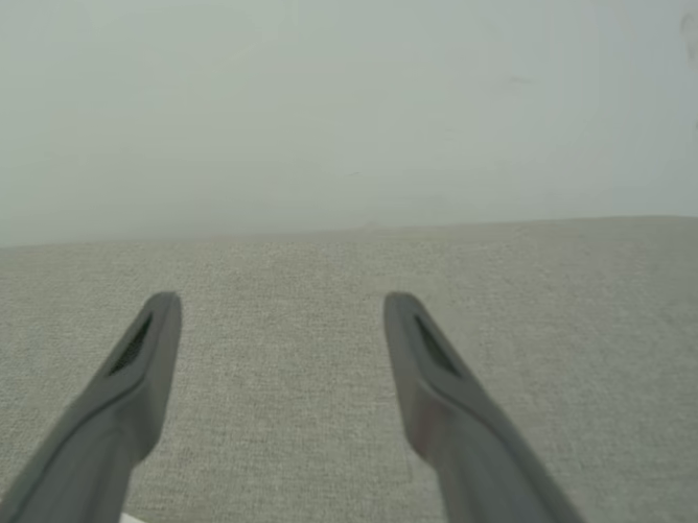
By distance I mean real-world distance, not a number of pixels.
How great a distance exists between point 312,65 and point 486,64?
6.64 inches

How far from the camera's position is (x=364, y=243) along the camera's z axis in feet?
1.330

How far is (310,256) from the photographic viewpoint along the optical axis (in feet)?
1.287

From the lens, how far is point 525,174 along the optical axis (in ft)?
1.915

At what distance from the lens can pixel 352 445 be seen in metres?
0.240

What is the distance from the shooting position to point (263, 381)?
10.78 inches

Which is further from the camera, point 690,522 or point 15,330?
point 15,330

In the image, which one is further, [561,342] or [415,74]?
[415,74]

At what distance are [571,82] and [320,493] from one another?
1.560 ft

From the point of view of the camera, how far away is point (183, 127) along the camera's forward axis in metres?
0.543

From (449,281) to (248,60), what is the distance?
12.42 inches

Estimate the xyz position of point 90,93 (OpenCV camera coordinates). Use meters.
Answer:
(-0.278, -0.183, 0.520)

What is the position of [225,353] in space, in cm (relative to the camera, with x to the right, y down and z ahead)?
(-7.3, 5.4, 29.3)

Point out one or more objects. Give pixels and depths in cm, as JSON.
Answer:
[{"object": "pale wall", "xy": [278, 65], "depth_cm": 51.3}]

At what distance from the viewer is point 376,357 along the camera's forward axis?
0.289 m

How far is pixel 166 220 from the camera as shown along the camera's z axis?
0.603m

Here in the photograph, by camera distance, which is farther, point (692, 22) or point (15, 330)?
point (692, 22)

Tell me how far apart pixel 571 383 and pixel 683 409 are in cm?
5.0
